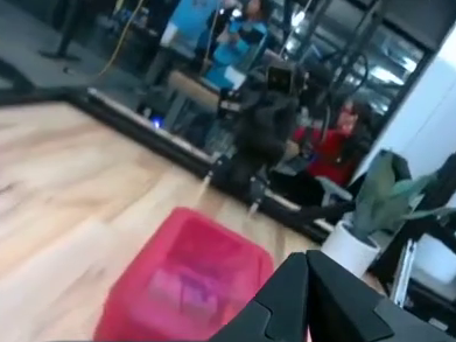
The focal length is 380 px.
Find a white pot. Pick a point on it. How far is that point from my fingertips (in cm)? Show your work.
Where the fingertips would meet: at (303, 268), depth ≈ 11.0 cm
White pot: at (353, 255), depth ≈ 70.0 cm
Forward = object depth - fingertip depth = 70.0 - 11.0 = 59.0 cm
Right of the fingertips ≈ 14.8 cm
Down from the fingertips ≈ 7.8 cm
Distance = √(forward² + right² + down²) = √(59.0² + 14.8² + 7.8²) = 61.3 cm
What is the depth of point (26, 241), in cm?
35.2
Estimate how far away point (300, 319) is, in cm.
6.6
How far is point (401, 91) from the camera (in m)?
4.062
